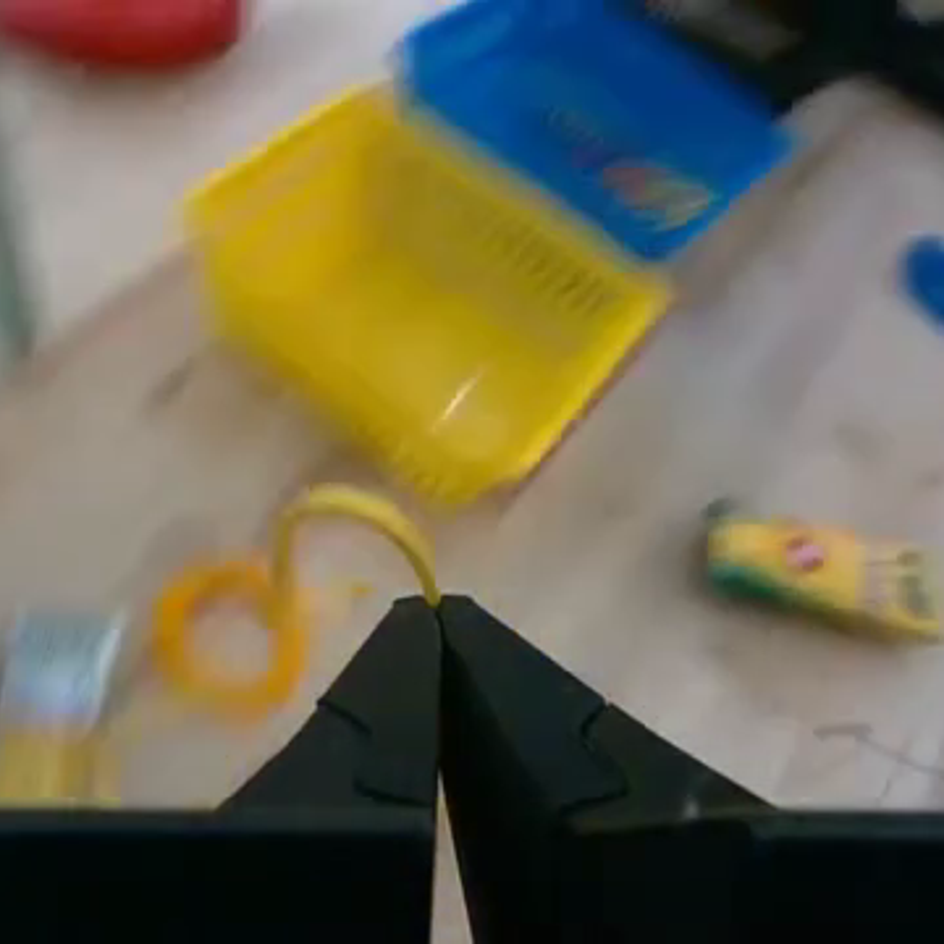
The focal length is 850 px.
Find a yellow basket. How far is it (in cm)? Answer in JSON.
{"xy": [418, 289], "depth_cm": 36.6}
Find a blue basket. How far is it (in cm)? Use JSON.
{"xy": [565, 79], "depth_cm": 42.8}
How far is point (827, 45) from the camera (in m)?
0.467
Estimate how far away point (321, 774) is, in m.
0.062
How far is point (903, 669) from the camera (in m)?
0.325
